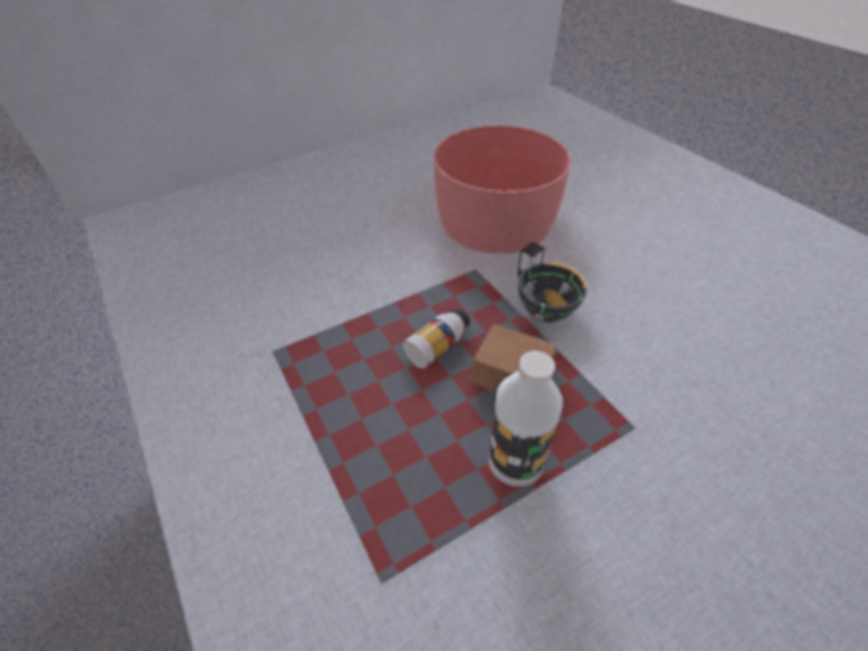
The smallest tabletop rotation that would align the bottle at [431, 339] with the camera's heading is 45 degrees.
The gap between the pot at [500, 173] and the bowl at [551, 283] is 3.3 inches.
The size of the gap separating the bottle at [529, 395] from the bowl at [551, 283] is 6.9 inches.
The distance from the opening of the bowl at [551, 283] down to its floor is 1.7 inches.
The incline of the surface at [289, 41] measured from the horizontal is 90 degrees.
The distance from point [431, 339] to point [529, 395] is 8.6 inches.
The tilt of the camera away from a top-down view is 43 degrees.
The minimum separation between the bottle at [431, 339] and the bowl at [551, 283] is 3.1 inches.
